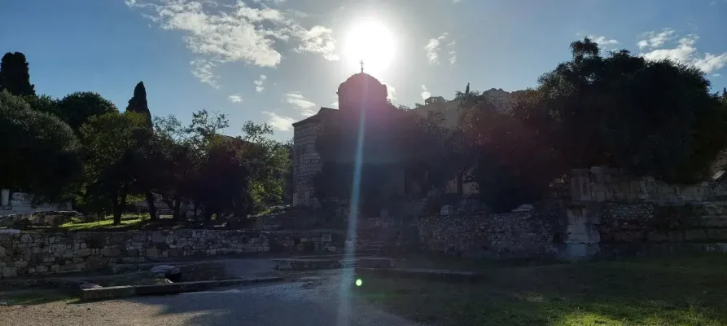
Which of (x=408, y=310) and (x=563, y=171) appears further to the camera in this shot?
(x=563, y=171)

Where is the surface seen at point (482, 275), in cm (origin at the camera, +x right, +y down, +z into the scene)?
(297, 282, 1254)

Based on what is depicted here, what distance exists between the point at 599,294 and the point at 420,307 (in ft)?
11.4

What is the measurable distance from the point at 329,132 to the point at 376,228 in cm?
1147

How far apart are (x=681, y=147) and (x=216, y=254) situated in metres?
17.3

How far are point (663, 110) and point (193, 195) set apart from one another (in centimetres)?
2301

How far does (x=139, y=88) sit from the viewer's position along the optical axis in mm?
53062

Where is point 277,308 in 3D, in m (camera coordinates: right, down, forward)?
(-1.68, 2.84, 9.79)

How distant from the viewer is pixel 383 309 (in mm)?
9414

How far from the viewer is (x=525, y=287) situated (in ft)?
36.7

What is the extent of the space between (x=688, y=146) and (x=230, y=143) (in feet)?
76.7

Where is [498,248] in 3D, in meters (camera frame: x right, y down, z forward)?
(4.96, 3.12, 18.39)

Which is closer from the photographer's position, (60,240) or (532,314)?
(532,314)

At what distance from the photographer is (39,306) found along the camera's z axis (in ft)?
36.4

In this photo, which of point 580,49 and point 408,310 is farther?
point 580,49

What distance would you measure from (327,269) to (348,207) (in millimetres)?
12830

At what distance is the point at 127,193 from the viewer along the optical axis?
26688mm

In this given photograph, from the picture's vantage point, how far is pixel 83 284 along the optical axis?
13086 millimetres

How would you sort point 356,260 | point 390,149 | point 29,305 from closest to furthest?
point 29,305, point 356,260, point 390,149

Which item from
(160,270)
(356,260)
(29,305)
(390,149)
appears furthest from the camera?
(390,149)

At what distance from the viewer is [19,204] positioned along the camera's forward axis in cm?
3069

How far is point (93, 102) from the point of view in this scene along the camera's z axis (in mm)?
50781

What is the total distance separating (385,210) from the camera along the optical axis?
28.6 meters
